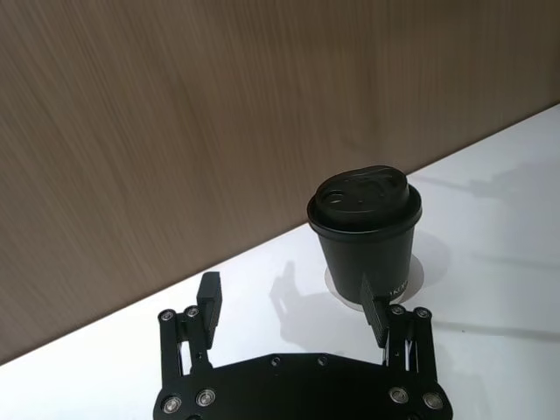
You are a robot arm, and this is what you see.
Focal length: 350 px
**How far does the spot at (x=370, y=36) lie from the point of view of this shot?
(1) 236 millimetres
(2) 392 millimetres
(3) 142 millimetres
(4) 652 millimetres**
2

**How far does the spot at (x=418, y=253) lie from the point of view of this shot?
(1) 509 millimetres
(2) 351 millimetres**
2

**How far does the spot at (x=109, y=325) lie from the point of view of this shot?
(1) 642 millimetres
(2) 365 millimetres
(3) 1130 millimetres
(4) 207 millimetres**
2

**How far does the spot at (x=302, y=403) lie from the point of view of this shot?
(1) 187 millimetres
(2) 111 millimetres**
2

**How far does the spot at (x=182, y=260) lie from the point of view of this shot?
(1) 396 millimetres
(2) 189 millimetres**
1

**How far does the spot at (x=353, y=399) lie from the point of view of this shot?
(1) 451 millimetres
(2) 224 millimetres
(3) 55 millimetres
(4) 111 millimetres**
4

